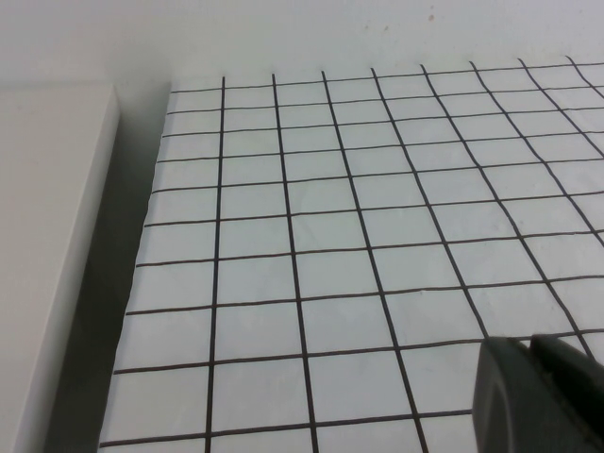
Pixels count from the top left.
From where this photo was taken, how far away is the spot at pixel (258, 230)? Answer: 39.9 cm
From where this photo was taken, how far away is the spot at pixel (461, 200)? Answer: 41.7 cm
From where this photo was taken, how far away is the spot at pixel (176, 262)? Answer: 37.5 cm
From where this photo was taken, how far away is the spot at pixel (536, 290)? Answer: 34.6 cm
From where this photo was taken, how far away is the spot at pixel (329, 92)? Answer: 55.8 cm
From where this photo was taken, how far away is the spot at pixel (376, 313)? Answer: 33.5 cm
